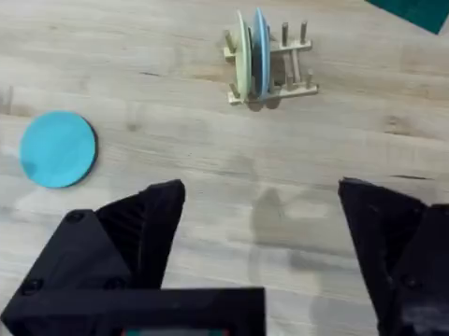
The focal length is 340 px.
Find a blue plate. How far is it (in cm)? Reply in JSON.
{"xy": [59, 144], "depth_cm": 50.8}
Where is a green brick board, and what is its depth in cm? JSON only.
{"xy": [425, 13], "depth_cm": 49.8}
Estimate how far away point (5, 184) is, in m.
0.51
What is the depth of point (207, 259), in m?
0.48
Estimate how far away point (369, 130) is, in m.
0.49
